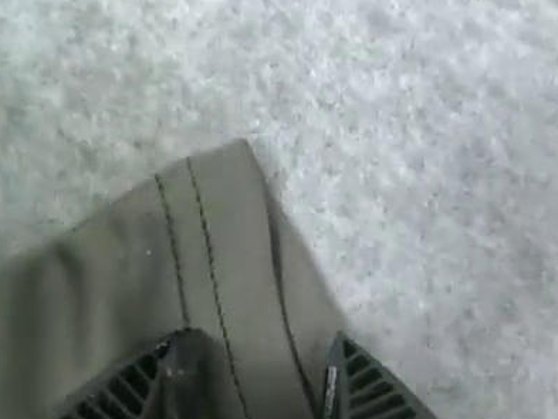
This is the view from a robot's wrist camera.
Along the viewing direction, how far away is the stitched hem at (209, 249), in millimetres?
117 mm.

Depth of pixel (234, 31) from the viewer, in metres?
About 0.133 m from the camera.

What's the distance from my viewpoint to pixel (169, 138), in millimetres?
126 mm, roughly.

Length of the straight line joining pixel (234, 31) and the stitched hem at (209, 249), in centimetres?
Close to 4.6 cm.

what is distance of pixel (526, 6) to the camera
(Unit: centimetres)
Depth: 14.8 cm.

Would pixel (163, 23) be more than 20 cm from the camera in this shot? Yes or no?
No.

